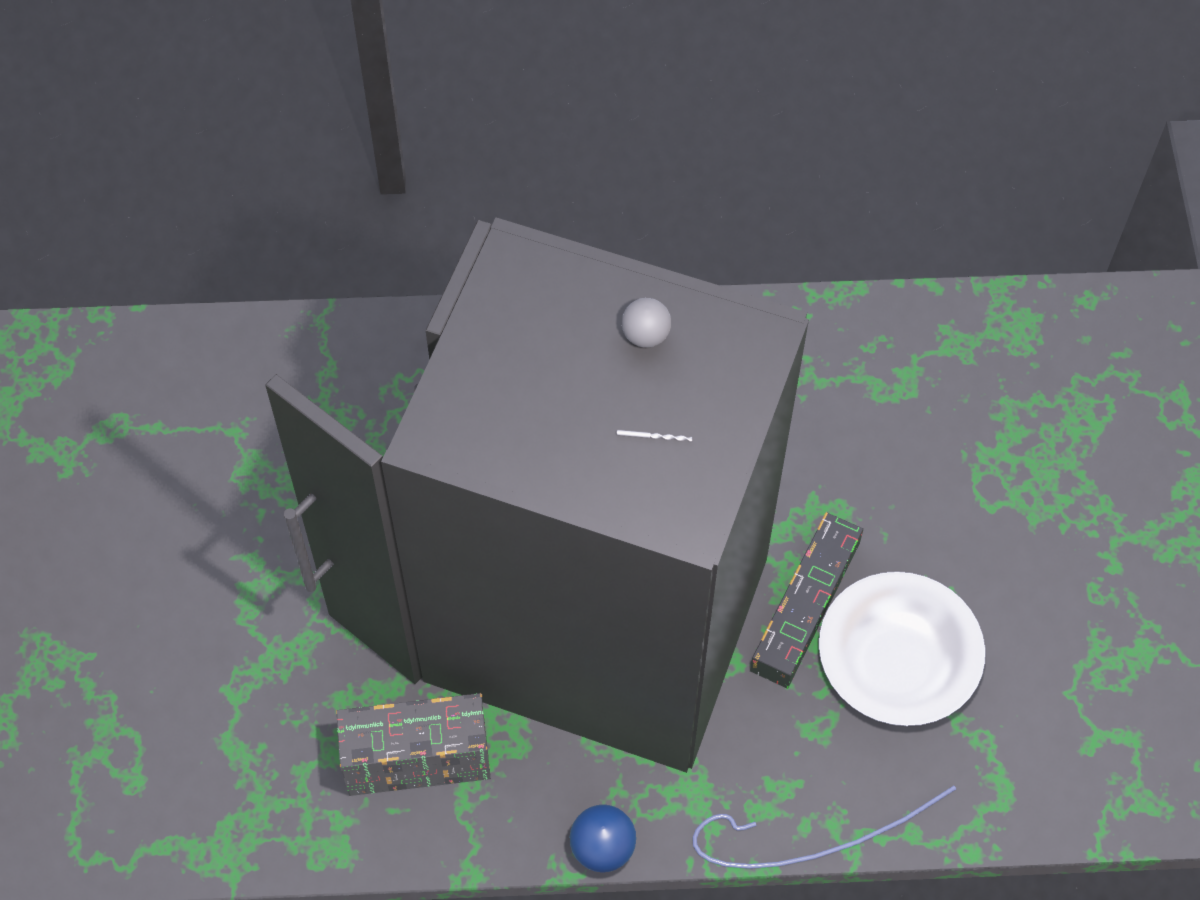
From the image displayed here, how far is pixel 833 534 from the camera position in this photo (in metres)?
2.214

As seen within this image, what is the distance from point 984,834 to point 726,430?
60.4 centimetres

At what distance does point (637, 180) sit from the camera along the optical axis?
142.75 inches

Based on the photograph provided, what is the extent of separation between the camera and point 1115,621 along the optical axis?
7.248ft

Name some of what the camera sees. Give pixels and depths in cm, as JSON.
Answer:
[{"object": "ball", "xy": [646, 322], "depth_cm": 175.7}, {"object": "bowl", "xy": [902, 648], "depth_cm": 218.9}]

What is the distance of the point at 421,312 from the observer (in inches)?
94.12

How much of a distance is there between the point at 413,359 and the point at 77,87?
1636 mm

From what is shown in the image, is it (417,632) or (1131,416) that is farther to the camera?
(1131,416)

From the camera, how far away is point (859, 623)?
2.196 metres

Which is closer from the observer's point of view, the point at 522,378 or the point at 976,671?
the point at 522,378

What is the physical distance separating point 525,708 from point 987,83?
200.7cm

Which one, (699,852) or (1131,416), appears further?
(1131,416)

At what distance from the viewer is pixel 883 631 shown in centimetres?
219.8

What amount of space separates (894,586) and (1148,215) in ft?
4.027

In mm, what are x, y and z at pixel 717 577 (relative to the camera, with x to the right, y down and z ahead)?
(98, 107, 1724)

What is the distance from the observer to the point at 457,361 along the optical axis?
1784 mm

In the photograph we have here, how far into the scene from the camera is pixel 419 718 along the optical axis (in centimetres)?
206.0

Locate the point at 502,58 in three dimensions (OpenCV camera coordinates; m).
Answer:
(-0.178, -0.713, 3.753)
